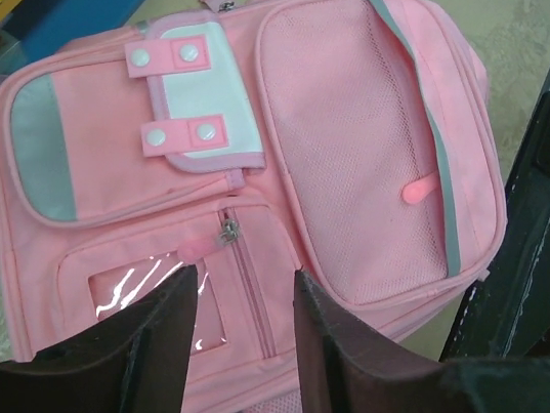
Tell me the distance from the viewpoint to the point at x=200, y=258.
259 mm

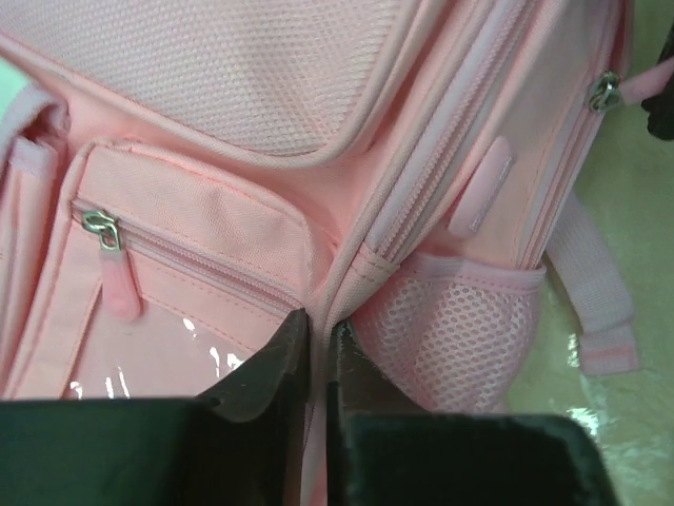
Tell me the distance from the viewpoint to the point at x=350, y=332.
126 mm

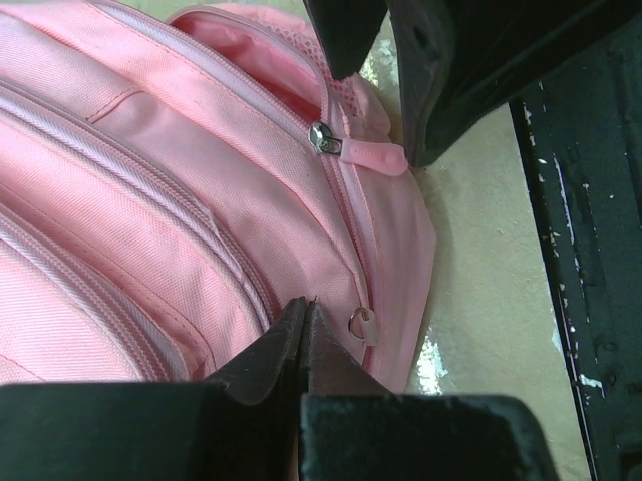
Tell me the distance from the viewpoint to the point at x=304, y=353.
96 mm

